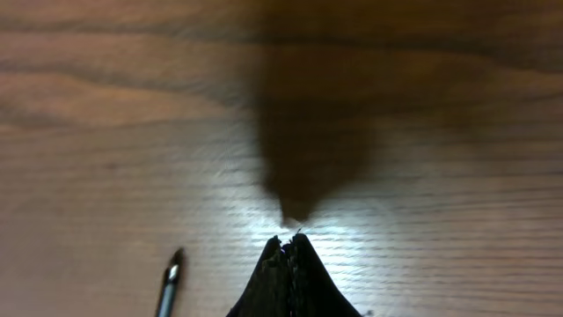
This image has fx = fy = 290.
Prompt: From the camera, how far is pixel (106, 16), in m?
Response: 0.090

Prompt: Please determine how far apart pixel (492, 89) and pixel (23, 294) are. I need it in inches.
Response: 8.7

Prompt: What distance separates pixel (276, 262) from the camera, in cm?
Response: 7.7

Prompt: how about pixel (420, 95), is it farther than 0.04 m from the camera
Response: Yep

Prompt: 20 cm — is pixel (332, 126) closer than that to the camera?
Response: Yep

